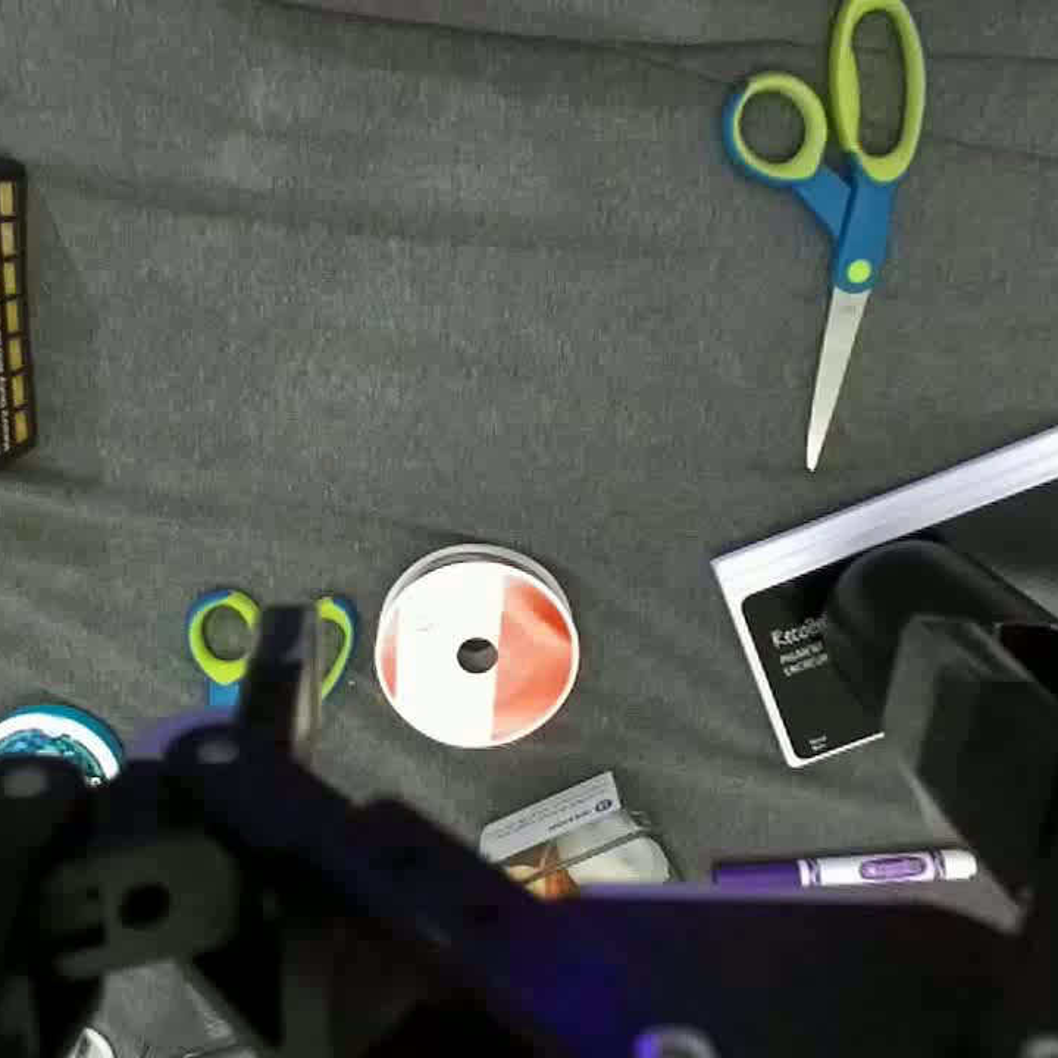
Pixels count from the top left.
(1) A crop window is centered on the flat pack. To re-center it on the red-and-white spool, which way should it slide, left or right?
[A] right
[B] left
Solution: B
(2) If the red-and-white spool and the flat pack swapped places, which one would move rightward in the picture, the red-and-white spool or the flat pack?
[A] the red-and-white spool
[B] the flat pack
Solution: A
